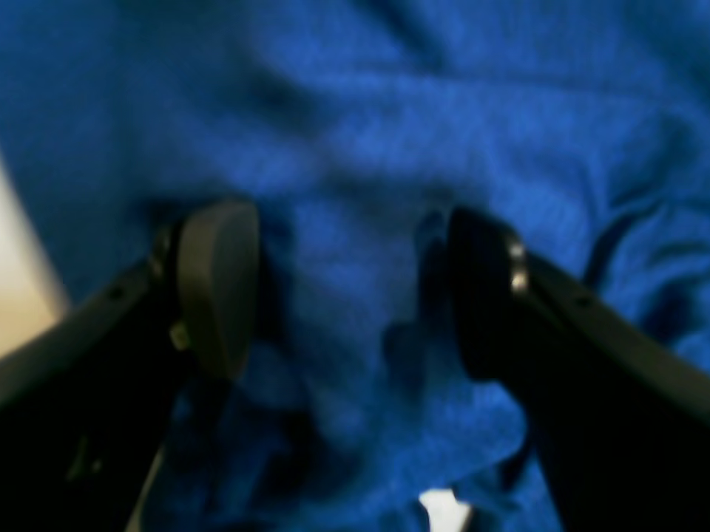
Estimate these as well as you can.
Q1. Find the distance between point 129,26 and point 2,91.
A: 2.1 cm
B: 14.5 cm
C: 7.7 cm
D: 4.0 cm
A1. D

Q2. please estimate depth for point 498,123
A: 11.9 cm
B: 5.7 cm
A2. A

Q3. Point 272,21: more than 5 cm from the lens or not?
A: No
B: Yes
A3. B

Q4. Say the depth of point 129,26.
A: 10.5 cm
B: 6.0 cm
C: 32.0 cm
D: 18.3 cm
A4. A

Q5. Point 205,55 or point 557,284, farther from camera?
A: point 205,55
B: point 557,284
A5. A

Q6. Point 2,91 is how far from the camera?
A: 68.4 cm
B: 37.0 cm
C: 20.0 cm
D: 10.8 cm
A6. D

